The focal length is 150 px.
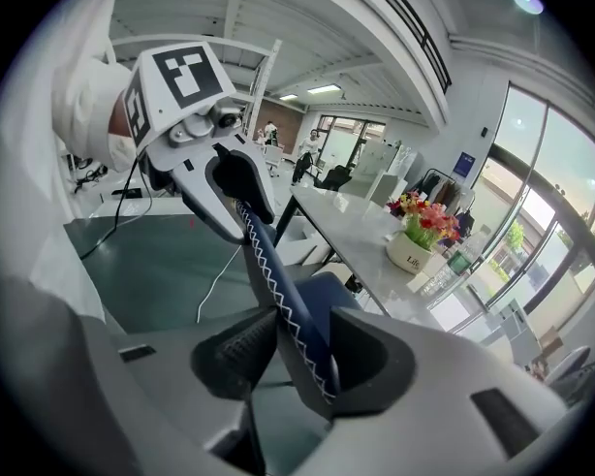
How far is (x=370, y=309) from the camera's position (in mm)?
1007

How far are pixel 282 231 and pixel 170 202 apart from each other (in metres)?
1.588

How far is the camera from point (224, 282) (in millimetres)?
937

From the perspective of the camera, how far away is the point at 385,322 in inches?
2.64

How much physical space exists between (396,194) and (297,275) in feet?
5.837

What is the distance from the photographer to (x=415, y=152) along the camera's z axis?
224.4 cm

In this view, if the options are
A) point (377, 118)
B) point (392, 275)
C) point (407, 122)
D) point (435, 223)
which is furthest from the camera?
point (377, 118)

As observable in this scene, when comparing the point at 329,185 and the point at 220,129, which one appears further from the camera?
the point at 329,185

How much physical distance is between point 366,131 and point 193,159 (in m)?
5.219

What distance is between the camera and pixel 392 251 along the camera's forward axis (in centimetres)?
36.5

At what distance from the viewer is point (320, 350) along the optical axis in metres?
0.090

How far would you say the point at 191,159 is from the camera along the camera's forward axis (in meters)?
0.105

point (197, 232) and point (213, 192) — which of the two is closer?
point (213, 192)

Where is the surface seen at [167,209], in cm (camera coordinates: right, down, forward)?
(-138.9, -29.1, 124.3)

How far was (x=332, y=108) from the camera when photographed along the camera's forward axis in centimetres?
419.4

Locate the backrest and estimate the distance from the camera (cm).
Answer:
(268,271), 10.9 cm

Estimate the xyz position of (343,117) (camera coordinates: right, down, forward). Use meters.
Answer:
(1.579, -4.148, 4.044)

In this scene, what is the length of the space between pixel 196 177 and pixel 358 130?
5319 mm
